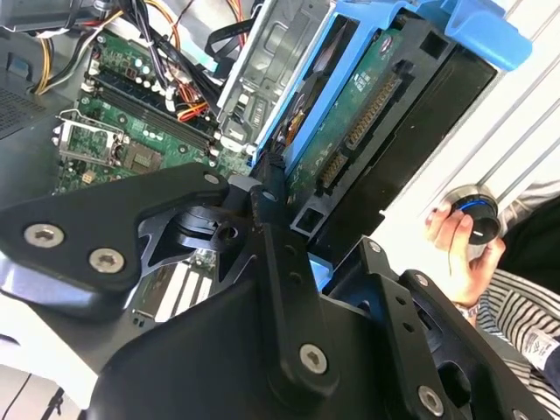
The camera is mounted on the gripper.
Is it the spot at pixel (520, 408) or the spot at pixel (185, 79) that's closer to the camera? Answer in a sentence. Between the spot at pixel (520, 408) and the spot at pixel (185, 79), the one that comes first in depth is the spot at pixel (520, 408).
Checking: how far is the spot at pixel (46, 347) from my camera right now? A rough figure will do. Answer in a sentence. The distance from the camera to the spot at pixel (46, 347) is 6 cm.
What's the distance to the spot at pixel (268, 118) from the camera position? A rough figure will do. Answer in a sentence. Measured from the camera, the spot at pixel (268, 118) is 25 cm away.
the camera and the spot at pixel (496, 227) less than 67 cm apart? Yes
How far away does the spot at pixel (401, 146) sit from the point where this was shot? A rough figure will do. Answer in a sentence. The estimated depth of the spot at pixel (401, 146) from the camera is 11 cm.
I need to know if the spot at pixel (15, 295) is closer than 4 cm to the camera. No
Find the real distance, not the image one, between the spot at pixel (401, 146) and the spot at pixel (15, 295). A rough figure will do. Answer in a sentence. The real-world distance between the spot at pixel (401, 146) and the spot at pixel (15, 295) is approximately 10 cm.
